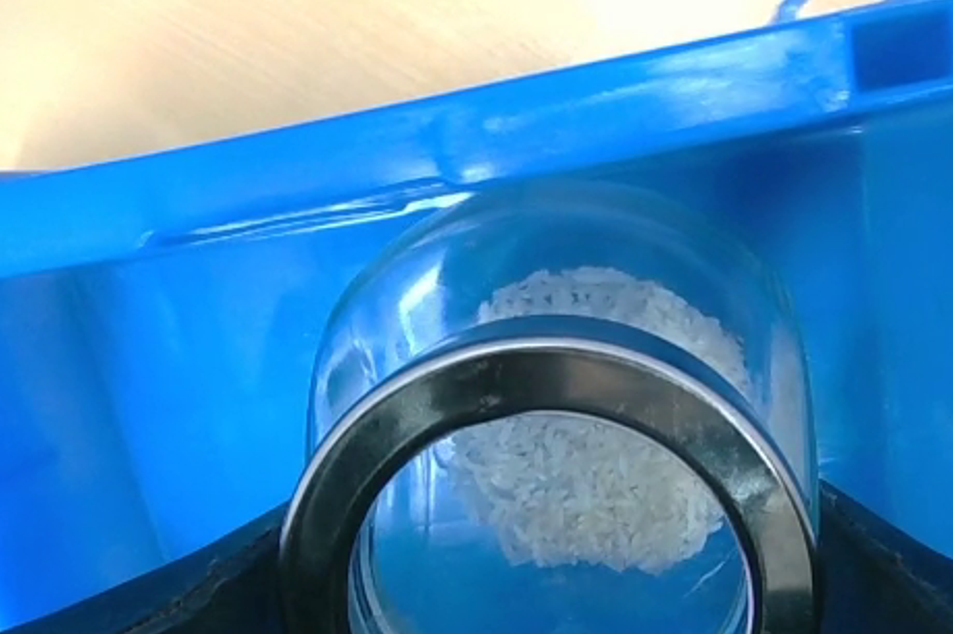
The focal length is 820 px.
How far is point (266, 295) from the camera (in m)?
0.21
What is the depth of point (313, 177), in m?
0.11
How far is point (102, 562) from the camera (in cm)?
20.6
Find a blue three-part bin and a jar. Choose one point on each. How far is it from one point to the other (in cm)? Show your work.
Blue three-part bin: at (152, 361), depth ~ 21.7 cm
Jar: at (552, 581), depth ~ 12.7 cm
Gap across the image ~ 11.8 cm
Depth gap = 21.7 - 12.7 = 9.0 cm
Distance = sqrt(gap across the image**2 + depth gap**2) = sqrt(11.8**2 + 9.0**2) = 14.8 cm
